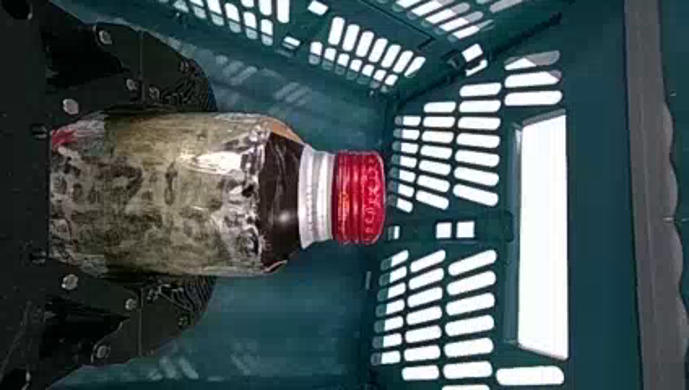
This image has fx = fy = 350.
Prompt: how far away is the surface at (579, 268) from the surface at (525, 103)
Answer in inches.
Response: 4.5 inches.

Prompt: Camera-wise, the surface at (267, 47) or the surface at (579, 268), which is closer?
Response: The surface at (579, 268).

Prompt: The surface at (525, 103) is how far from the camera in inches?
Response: 9.2 inches.

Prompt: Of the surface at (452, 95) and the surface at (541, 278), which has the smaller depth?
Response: The surface at (541, 278).

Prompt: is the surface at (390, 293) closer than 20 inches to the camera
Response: Yes.

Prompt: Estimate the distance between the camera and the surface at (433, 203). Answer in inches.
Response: 11.4 inches.

